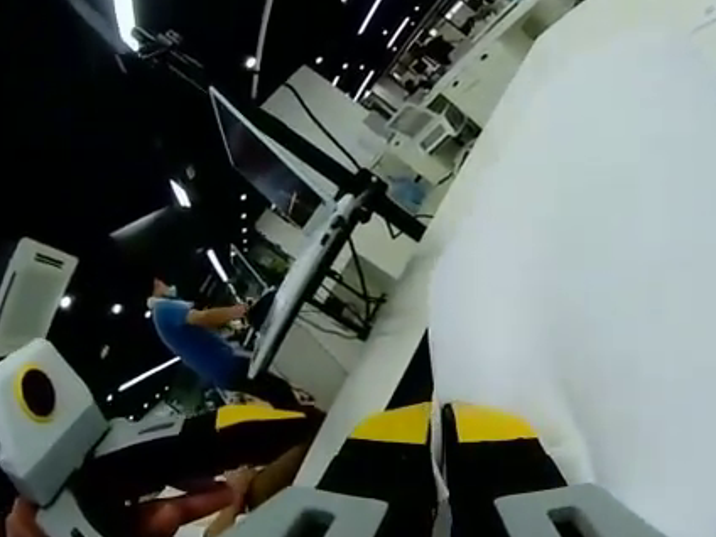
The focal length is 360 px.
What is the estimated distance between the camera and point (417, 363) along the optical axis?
0.322 m

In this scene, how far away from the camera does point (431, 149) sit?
10.353 ft

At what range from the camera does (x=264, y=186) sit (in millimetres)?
647

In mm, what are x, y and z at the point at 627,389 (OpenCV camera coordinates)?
(110, 54, 113)

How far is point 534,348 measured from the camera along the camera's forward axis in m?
0.185

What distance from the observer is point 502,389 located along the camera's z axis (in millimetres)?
187

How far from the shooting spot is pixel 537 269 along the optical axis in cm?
22.6

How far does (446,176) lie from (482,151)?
3004 millimetres

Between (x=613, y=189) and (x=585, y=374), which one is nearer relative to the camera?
(x=585, y=374)

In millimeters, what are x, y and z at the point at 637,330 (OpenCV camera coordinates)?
(124, 30, 124)

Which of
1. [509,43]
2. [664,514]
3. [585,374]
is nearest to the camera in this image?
[664,514]

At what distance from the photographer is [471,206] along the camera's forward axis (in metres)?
0.429

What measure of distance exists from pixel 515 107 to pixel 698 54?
15.38 inches

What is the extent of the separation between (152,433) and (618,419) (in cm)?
22.6

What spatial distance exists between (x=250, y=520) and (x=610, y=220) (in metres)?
0.232

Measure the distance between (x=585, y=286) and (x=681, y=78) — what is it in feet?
0.681

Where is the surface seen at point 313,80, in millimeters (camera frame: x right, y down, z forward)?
(-743, -2619, 4549)

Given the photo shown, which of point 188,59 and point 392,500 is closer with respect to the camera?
point 392,500

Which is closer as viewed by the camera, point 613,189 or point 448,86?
point 613,189

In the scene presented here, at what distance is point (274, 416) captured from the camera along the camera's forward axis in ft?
0.527

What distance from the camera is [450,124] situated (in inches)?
112.96

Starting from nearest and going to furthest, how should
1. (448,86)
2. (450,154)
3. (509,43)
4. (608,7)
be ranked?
(608,7) < (509,43) < (448,86) < (450,154)

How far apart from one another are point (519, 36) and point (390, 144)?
1712 millimetres
